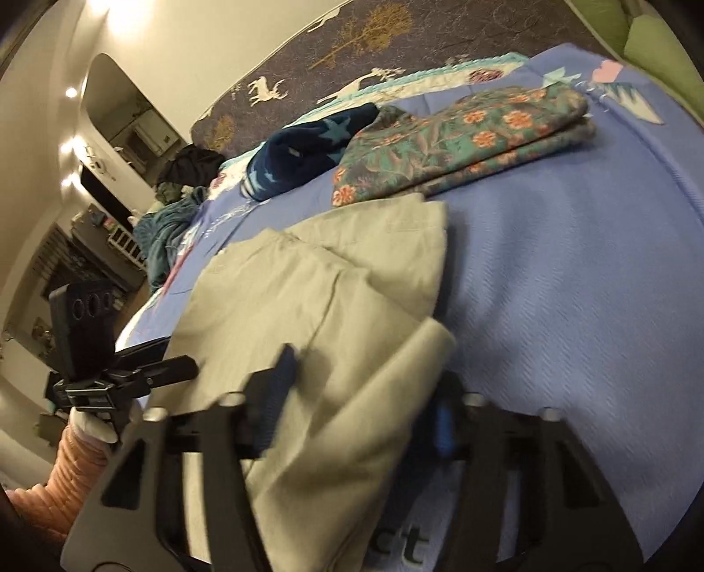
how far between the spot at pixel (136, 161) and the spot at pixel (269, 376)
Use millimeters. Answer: ~4306 millimeters
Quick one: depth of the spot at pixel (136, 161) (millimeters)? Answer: ~2654 millimeters
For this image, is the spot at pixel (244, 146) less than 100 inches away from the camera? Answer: Yes
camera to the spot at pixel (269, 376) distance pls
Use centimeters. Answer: ~9.2 centimeters
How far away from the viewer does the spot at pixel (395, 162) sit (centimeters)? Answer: ~18.0 centimeters
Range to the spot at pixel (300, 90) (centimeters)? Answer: ~88.4 centimeters
